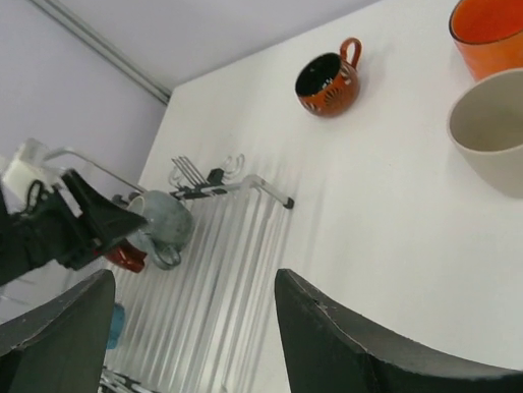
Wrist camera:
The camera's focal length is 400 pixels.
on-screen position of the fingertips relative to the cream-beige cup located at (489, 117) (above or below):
below
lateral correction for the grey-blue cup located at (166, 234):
left
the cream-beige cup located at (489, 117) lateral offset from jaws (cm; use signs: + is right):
+26
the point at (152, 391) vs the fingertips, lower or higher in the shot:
lower
